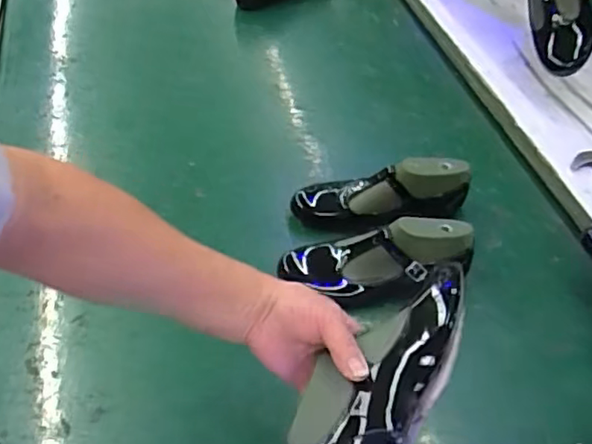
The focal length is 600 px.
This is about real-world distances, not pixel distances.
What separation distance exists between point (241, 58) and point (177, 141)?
278mm

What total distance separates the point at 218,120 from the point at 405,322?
590 mm

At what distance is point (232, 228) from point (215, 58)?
42.4 centimetres

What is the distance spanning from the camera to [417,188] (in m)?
0.847

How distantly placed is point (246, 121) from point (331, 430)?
0.650 metres

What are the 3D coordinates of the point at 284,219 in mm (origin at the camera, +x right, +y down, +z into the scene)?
(-19, -5, 890)

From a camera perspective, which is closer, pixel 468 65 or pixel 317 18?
pixel 468 65

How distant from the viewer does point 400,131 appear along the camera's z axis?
1007mm

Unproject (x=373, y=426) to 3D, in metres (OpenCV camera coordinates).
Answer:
(0.057, 0.156, 0.483)

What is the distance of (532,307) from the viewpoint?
0.814m

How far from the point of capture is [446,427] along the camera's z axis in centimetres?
70.7

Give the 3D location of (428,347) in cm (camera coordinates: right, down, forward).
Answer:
(10.8, 10.3, 52.6)

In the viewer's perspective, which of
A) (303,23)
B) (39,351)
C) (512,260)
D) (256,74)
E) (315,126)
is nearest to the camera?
(39,351)

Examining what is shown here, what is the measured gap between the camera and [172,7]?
125.4 centimetres

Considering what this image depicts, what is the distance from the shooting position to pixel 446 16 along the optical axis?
1242mm

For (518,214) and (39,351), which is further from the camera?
(518,214)

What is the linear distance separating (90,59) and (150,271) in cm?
80.2

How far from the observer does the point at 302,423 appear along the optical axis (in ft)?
1.656

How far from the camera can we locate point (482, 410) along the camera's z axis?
0.725 meters

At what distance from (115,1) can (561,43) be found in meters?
0.902

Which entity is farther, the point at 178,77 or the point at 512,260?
the point at 178,77

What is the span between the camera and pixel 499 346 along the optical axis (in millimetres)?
775

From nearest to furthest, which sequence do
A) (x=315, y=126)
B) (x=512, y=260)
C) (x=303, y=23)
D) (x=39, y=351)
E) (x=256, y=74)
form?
(x=39, y=351) < (x=512, y=260) < (x=315, y=126) < (x=256, y=74) < (x=303, y=23)
